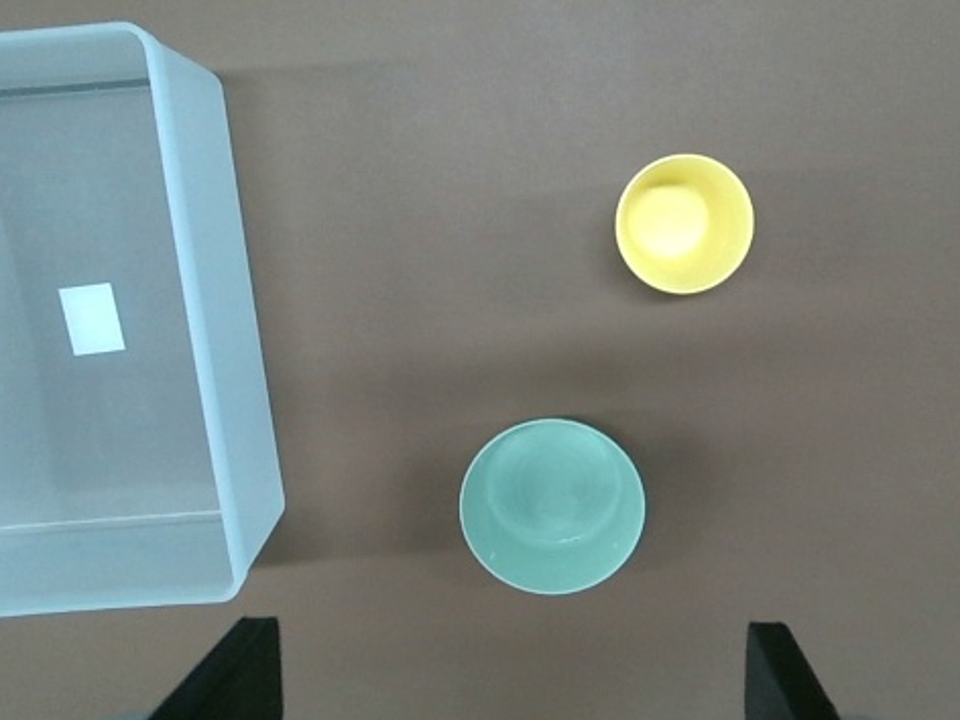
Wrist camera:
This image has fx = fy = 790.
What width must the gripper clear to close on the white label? 0.035 m.
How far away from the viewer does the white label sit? 0.525 m.
